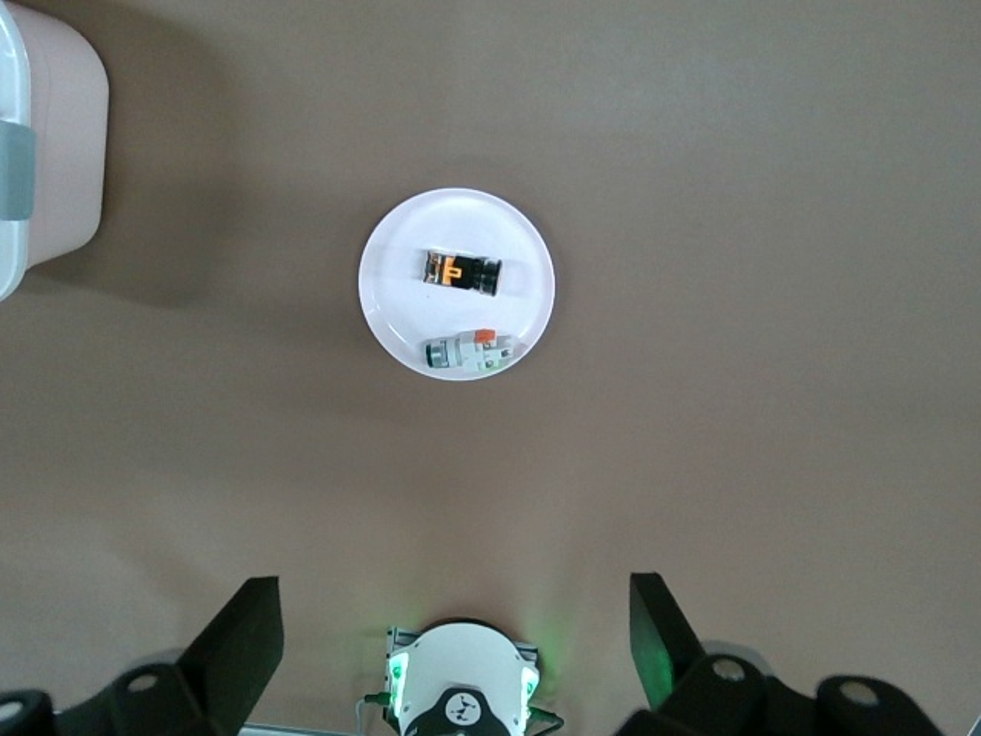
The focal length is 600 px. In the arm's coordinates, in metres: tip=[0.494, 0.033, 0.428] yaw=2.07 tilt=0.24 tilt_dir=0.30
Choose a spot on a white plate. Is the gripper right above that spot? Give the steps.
White plate: at (406, 315)
Spot straight below the gripper: (499, 283)
Error right in the image ≈ -0.091 m
Error up in the image ≈ -0.037 m
Image right, in the arm's axes = (cos(yaw), sin(yaw)) = (cos(2.07), sin(2.07)) = (-0.479, 0.878)
Image up, in the arm's axes = (-sin(yaw), cos(yaw)) = (-0.878, -0.479)
Move = error right · image right + error up · image up = -0.091 · (-0.479, 0.878) + (-0.037) · (-0.878, -0.479) = (0.076, -0.062) m
New position = tip + move = (0.494, 0.033) + (0.076, -0.062) = (0.570, -0.029) m
Length of the move = √(0.076² + (-0.062)²) = 0.098 m
Lined up (within 0.02 m)? 0.098 ≥ 0.02, so no
